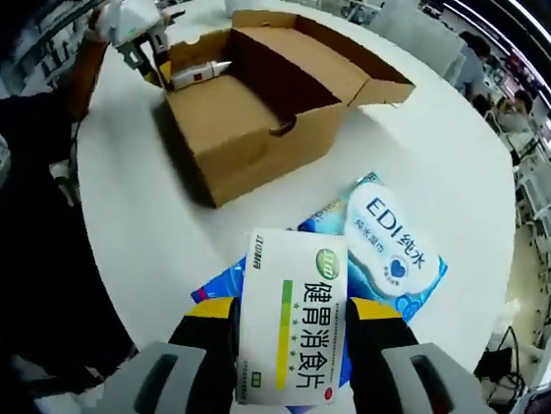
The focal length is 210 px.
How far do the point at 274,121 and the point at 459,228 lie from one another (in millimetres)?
346

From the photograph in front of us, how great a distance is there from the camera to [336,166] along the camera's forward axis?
26.3cm

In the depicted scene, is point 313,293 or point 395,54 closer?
point 313,293

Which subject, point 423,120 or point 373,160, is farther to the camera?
point 423,120

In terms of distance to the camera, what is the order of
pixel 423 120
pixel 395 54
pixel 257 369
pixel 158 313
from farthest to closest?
1. pixel 395 54
2. pixel 423 120
3. pixel 158 313
4. pixel 257 369

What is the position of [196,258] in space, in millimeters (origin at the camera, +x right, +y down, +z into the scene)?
(-83, 53, 203)

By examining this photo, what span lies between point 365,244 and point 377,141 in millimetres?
214

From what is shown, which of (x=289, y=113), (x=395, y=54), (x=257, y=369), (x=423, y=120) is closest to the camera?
(x=257, y=369)

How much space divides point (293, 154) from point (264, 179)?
42 millimetres

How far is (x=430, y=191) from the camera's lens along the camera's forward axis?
0.26 metres

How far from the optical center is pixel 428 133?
327 millimetres

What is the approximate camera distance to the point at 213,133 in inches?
10.54

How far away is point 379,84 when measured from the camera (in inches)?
7.11

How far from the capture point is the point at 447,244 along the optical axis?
0.23m

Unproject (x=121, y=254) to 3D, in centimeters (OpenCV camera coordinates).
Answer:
(-18.5, 5.6, 19.4)

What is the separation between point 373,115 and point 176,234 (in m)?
0.36

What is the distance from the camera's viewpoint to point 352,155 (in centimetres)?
27.4

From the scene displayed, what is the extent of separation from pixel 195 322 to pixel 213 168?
0.12m

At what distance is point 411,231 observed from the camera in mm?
157

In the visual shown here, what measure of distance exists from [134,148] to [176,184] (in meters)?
0.11

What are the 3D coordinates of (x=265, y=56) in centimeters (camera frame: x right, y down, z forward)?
(-1.7, -22.4, 25.0)

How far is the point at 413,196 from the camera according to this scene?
0.840 ft

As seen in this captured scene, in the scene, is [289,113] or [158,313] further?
[289,113]
